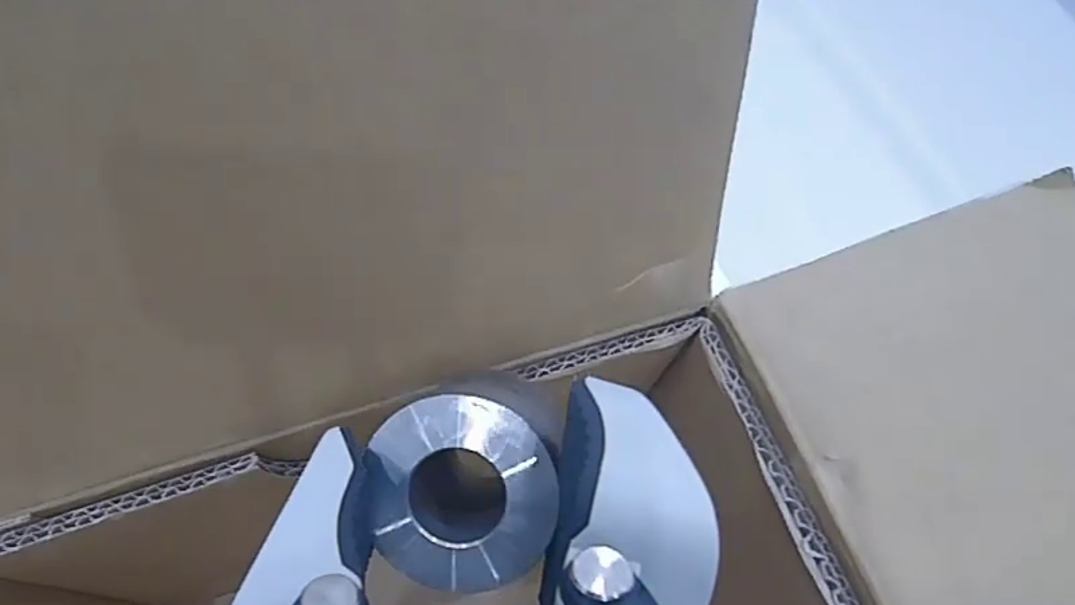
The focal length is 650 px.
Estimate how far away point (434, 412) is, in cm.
11.7
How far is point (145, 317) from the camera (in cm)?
13.9
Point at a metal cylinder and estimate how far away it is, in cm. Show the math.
Location: (466, 480)
Opposite edges: (459, 387), (468, 592)
Apparent size = sqrt((468 - 459)**2 + (592 - 387)**2) = 205 px
Physical size ~ 3.7 cm
Distance from the camera = focal length * physical size / apparent size = 650 * 3.7 / 205 = 11.7 cm
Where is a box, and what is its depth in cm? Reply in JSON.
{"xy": [71, 195], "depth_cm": 11.6}
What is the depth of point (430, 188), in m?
0.139
